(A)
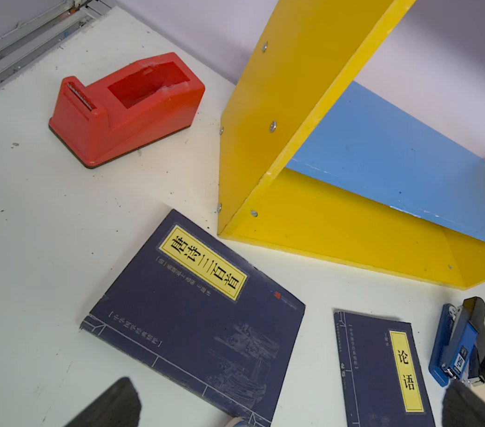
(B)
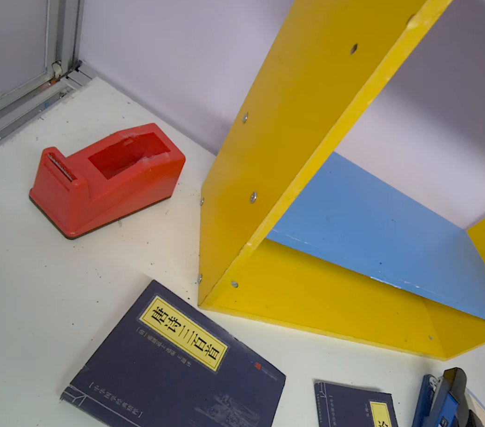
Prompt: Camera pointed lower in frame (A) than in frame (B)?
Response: yes

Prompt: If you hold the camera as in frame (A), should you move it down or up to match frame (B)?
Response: up

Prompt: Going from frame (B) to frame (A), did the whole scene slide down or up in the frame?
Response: up

